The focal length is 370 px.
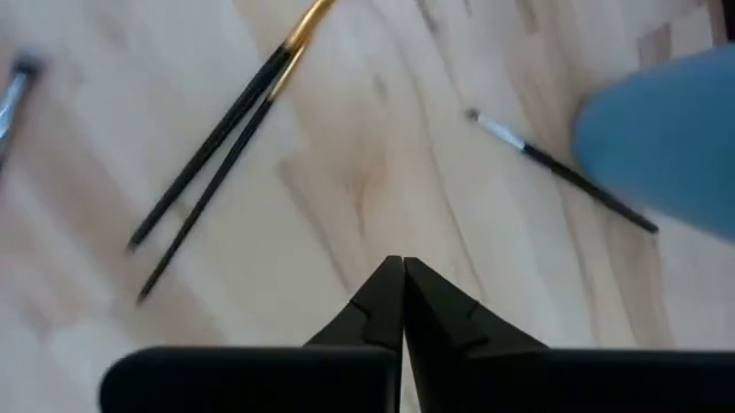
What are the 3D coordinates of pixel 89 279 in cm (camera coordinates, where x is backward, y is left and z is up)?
(-19.4, 14.7, -3.8)

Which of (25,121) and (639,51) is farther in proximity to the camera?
(639,51)

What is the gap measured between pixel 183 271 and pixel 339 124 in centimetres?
11.4

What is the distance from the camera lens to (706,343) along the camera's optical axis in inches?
9.82

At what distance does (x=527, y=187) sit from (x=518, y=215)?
0.016 m

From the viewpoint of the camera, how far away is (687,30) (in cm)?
19.5

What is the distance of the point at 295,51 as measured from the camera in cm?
17.7

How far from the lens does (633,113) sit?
16.0cm

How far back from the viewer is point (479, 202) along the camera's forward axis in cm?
20.7

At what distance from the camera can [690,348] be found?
0.249 meters

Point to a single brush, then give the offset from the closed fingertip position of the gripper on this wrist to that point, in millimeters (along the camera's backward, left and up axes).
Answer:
(563, 171), offset (-95, -97, 39)

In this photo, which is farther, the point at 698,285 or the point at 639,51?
the point at 698,285

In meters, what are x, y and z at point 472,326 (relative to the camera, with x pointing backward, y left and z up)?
(-0.065, -0.018, -0.021)

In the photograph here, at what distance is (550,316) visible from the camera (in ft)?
0.756

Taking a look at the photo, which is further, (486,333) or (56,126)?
(56,126)

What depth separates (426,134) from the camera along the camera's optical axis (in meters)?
0.194

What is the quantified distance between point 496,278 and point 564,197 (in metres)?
0.060

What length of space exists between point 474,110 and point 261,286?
149 millimetres
